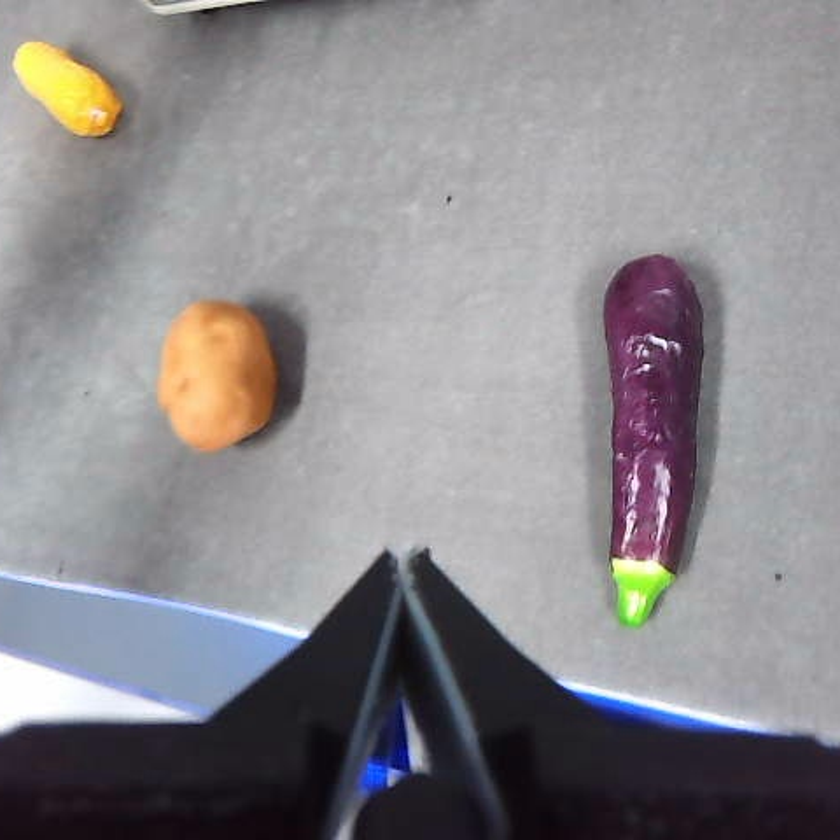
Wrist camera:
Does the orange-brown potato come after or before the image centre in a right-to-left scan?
After
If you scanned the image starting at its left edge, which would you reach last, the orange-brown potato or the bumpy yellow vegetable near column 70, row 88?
The orange-brown potato
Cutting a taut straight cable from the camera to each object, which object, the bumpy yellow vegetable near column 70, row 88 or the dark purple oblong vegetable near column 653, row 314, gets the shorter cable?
The dark purple oblong vegetable
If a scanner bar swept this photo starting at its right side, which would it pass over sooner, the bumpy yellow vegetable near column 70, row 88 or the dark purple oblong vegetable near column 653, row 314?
The dark purple oblong vegetable
